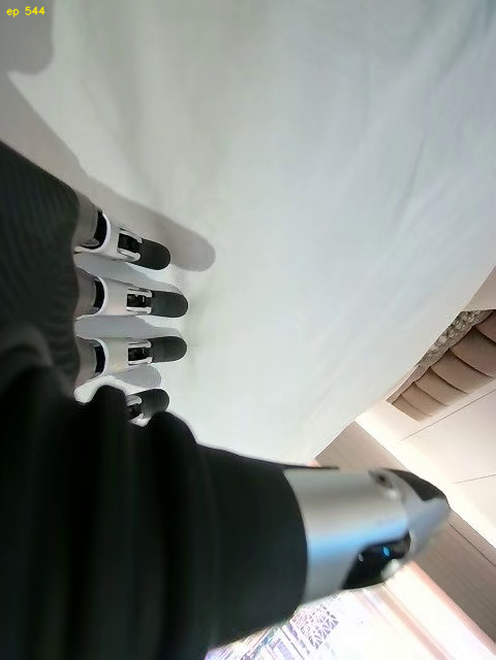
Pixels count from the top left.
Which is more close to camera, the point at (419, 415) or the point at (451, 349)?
point at (451, 349)

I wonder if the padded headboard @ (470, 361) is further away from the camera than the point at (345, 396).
Yep

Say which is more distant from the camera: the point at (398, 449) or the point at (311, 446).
point at (398, 449)

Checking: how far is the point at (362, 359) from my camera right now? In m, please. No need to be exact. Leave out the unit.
0.34

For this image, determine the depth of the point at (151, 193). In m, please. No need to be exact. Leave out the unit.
0.12

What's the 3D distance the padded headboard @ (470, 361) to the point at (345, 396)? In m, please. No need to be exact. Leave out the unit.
1.42

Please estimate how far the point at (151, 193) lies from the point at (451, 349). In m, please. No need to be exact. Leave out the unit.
1.71

